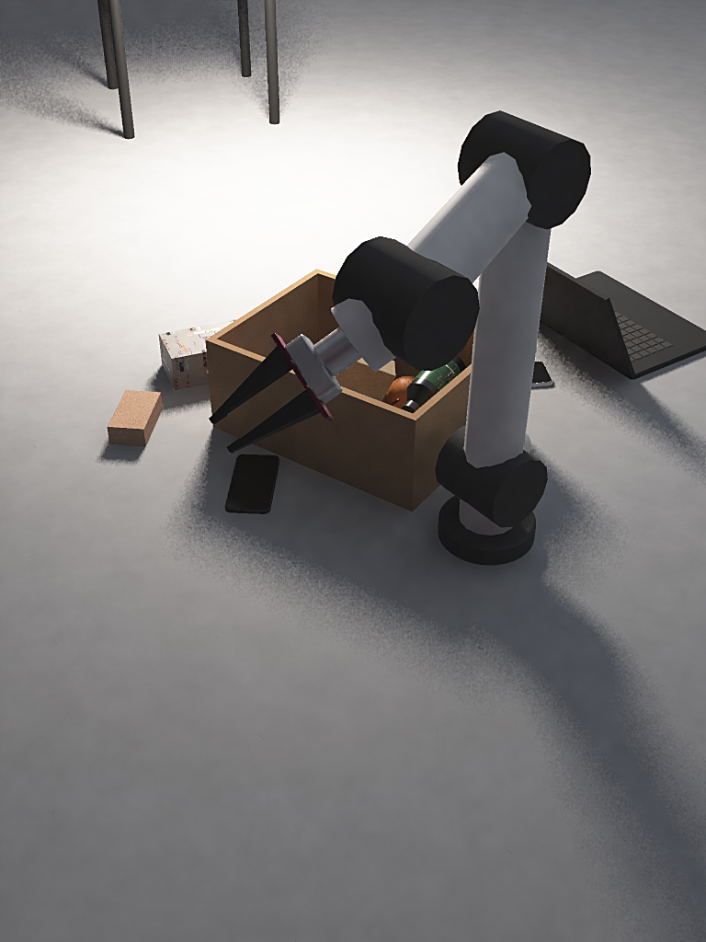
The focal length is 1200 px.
From where the picture was taken, the laptop at pixel (598, 327) is about 2.1 m away.
When the phone at pixel (253, 484) and the spot at (97, 838) are compared by camera distance, the farther is the phone at pixel (253, 484).
When the spot at (72, 571) and the spot at (358, 896) are compared by distance to the camera, the closer is the spot at (358, 896).
The 3D distance between the laptop at pixel (598, 327) and the phone at pixel (253, 484) comes to 0.7 m.
From the look of it, the box at pixel (134, 418) is 2.0 m from the camera.
The depth of the spot at (630, 347) exceeds that of the spot at (418, 434) by 0.4 m.
Measured from the camera, the spot at (0, 729) is 1.5 m away.
The vector from the box at pixel (134, 418) to the spot at (418, 434) has a length of 0.5 m.
